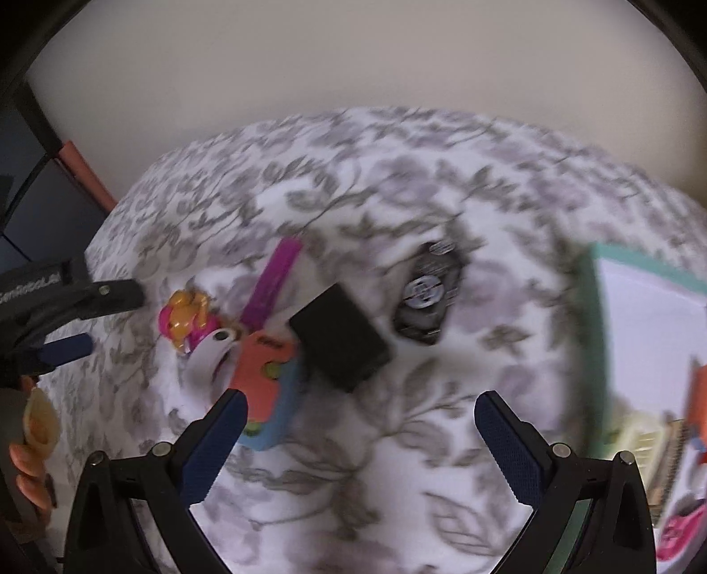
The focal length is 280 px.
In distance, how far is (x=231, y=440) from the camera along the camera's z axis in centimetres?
8.4

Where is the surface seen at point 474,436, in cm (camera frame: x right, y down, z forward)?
(6.6, 8.1, 12.3)

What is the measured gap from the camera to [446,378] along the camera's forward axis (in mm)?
144

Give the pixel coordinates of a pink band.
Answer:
[680,527]

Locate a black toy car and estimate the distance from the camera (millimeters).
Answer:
(424,296), 146 millimeters

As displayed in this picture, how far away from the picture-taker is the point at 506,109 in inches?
10.97

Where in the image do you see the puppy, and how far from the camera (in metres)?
(183, 317), 0.174 metres

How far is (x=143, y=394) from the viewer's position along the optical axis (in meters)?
0.181

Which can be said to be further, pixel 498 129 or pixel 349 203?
pixel 498 129

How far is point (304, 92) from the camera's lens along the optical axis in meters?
0.372

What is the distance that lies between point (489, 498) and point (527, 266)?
0.505 feet

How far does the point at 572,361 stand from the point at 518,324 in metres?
0.046

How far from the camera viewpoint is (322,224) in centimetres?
22.9

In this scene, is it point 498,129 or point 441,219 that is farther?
point 498,129

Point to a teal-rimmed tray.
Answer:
[597, 317]

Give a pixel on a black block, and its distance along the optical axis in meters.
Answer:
[340, 336], 0.144 meters

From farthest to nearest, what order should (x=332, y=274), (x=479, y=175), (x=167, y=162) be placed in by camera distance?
1. (x=167, y=162)
2. (x=479, y=175)
3. (x=332, y=274)

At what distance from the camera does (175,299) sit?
0.589ft

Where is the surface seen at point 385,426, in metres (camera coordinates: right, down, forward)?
(0.018, 0.077, 0.138)

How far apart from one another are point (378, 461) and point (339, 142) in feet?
1.072

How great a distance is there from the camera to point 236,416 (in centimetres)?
9.2

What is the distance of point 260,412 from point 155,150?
83.0 cm
